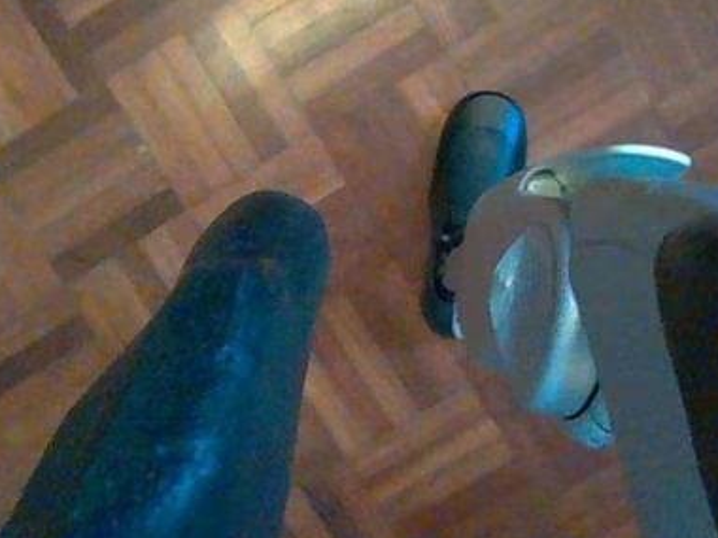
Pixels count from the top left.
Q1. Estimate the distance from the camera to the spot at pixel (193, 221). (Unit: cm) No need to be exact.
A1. roughly 66 cm

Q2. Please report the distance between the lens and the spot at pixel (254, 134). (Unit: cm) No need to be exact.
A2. roughly 64 cm

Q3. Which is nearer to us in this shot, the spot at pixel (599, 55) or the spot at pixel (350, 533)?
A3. the spot at pixel (599, 55)

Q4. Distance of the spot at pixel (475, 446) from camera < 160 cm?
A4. yes

